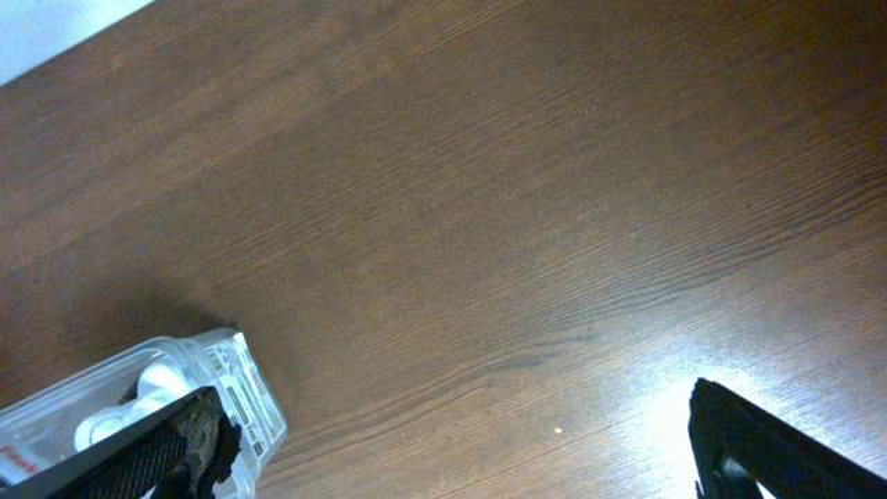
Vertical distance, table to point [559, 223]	0 mm
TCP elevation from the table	284 mm
